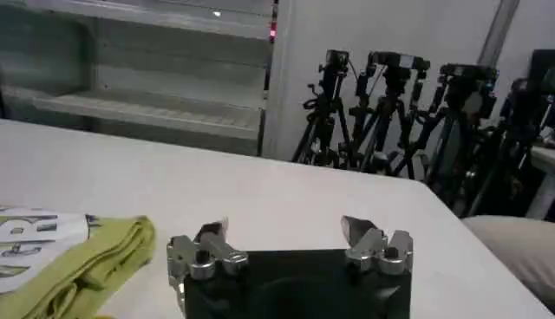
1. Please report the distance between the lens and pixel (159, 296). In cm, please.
28 centimeters
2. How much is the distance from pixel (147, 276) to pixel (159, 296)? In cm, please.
3 centimeters
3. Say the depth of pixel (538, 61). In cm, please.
145 centimeters
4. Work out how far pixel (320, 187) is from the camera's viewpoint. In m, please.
0.56 meters
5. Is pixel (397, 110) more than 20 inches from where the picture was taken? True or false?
true
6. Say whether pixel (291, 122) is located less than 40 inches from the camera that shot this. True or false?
false
